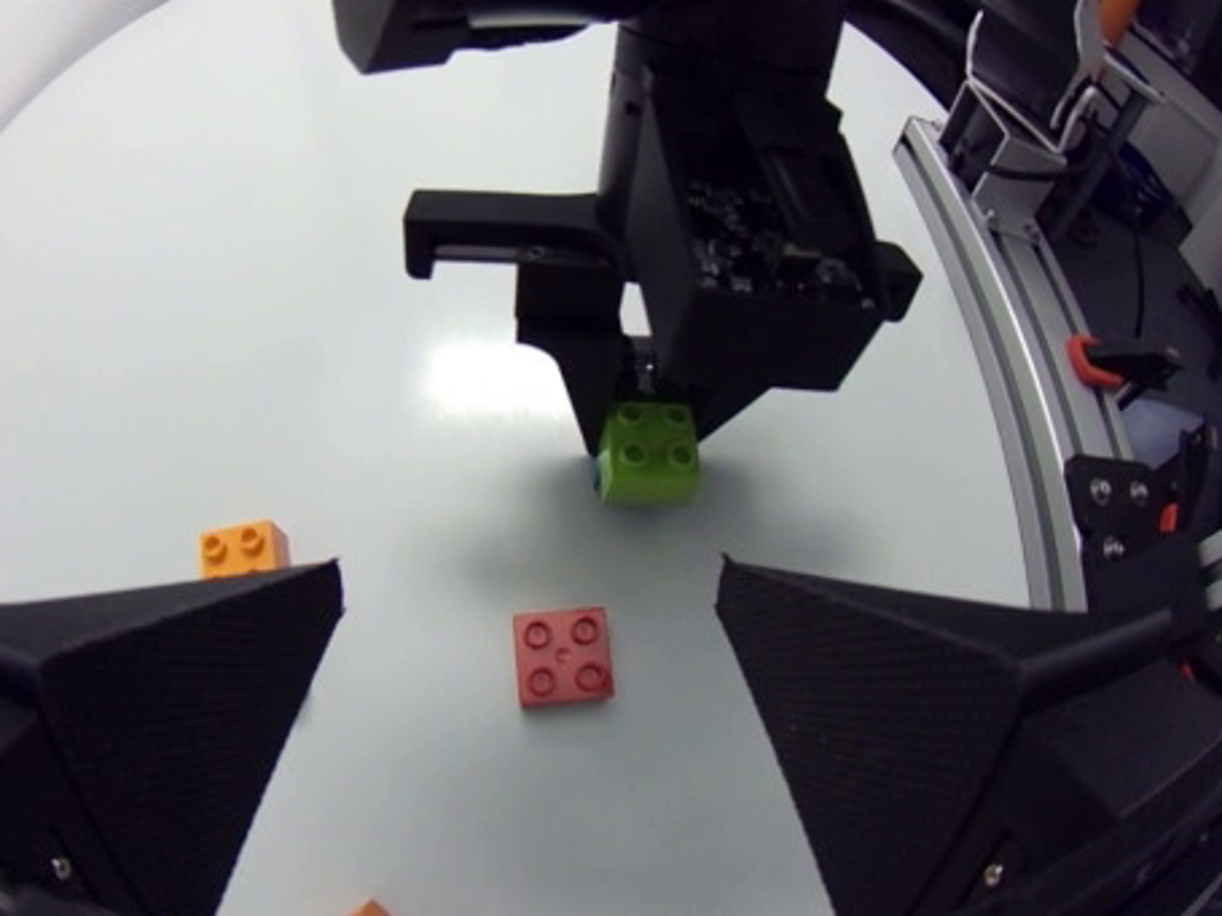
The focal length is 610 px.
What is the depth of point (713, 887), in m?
0.164
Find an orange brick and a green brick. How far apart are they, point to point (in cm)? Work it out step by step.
Orange brick: at (240, 549), depth ≈ 20.7 cm
Green brick: at (645, 463), depth ≈ 20.0 cm
Difference in the image plane ≈ 15.0 cm
Depth difference = 20.7 − 20.0 = 0.7 cm
Total distance = √(difference in the image plane² + depth difference²) = √(15.0² + 0.7²) = 15.0 cm
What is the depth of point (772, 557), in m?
0.226
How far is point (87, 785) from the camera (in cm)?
3.8
